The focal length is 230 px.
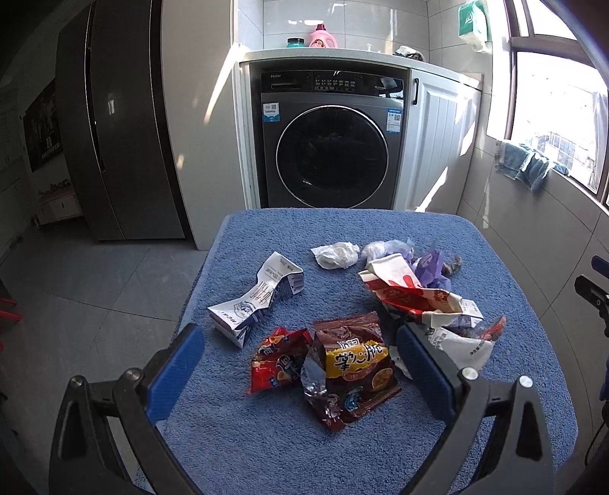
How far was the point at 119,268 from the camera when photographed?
1.096m

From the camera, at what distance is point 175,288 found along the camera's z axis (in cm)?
98.8

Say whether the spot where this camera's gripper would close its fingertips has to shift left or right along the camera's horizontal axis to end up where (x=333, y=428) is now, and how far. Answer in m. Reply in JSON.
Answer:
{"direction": "right", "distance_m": 0.031}

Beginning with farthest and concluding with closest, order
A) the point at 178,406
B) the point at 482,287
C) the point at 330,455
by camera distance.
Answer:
the point at 482,287, the point at 178,406, the point at 330,455

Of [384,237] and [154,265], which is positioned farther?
[154,265]

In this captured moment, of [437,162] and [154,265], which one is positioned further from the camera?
[154,265]

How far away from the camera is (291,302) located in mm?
311

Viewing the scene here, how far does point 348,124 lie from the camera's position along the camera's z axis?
82.3 centimetres

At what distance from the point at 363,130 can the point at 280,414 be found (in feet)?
3.172

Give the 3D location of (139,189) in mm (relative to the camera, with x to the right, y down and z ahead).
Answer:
(-878, -363, 1010)

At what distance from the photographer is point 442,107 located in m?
0.752

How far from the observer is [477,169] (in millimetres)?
851

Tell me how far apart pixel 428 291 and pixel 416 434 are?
0.508ft

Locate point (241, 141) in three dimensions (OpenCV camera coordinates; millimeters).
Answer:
(-246, -474, 858)

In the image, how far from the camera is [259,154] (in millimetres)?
950

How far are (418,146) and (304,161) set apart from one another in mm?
535

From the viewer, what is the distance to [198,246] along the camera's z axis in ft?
3.883

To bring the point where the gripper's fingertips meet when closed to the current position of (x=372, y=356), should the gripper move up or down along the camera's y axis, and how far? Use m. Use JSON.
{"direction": "down", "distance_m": 0.052}

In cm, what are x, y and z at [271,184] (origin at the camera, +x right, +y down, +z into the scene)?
(-13.4, -32.6, 102.2)

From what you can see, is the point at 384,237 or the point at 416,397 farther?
the point at 384,237

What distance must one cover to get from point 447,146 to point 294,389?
1168mm

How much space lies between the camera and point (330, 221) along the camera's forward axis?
0.466m

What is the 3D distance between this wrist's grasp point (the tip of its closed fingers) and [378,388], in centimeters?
13.9

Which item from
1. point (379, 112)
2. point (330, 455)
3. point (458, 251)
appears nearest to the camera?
point (330, 455)

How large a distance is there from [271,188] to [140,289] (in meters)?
0.835

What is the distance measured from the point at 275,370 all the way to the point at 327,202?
0.932 m

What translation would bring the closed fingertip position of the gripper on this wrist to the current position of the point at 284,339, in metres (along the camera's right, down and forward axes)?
(-0.015, 0.038, 0.066)
